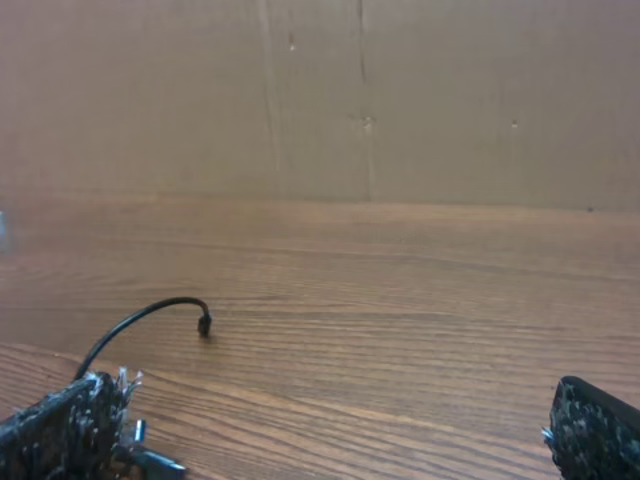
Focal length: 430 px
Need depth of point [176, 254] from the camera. 56.1cm
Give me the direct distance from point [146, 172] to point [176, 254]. 27.8cm
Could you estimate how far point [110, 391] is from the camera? 8.9cm
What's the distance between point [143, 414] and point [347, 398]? 15.4cm
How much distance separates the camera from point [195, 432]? 31.0cm
